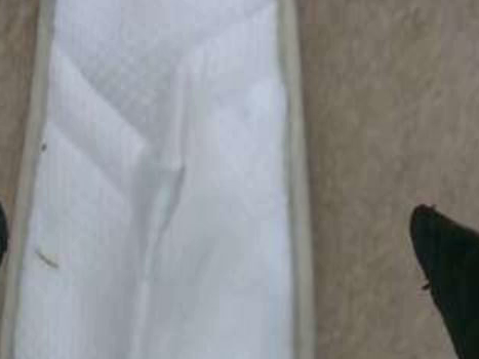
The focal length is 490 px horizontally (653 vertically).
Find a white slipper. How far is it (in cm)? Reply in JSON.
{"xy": [158, 343], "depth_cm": 17.9}
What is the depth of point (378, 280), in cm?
18.7
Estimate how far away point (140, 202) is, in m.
0.18
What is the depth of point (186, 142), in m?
0.17
